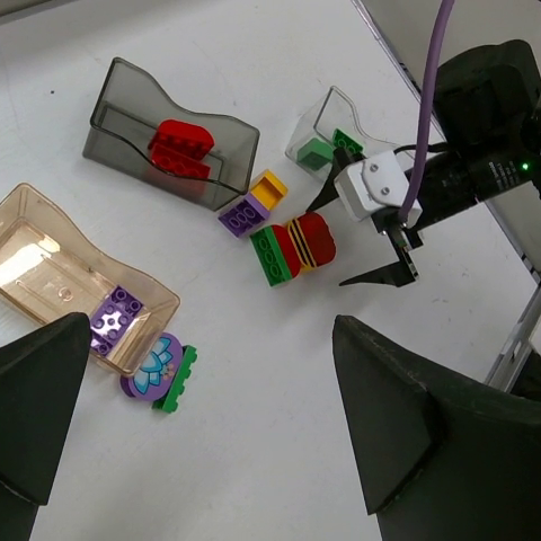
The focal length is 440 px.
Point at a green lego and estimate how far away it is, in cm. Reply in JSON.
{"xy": [167, 405], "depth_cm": 39.4}
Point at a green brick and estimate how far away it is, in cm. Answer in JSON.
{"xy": [315, 154], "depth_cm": 54.5}
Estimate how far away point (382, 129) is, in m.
0.658
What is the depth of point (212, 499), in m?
0.425
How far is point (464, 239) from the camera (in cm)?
69.1
